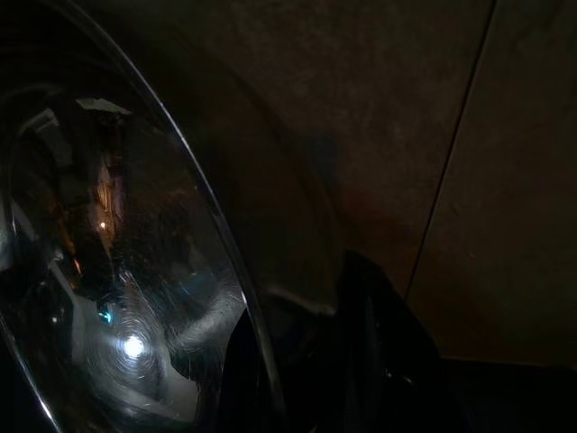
(1) Depth estimate for the spot at pixel (121, 281), please. Answer in metres. Number only.
Solution: 0.156
(2) Could you estimate how far the spot at pixel (47, 244) is from the camera? Answer in metres. Number only.
Solution: 0.158
(3) Less than 0.3 m from the camera: is that where the spot at pixel (132, 227) is? Return a boolean.
Solution: true
(4) Less than 0.3 m from the camera: is that where the spot at pixel (133, 416) is? Return a boolean.
Solution: true
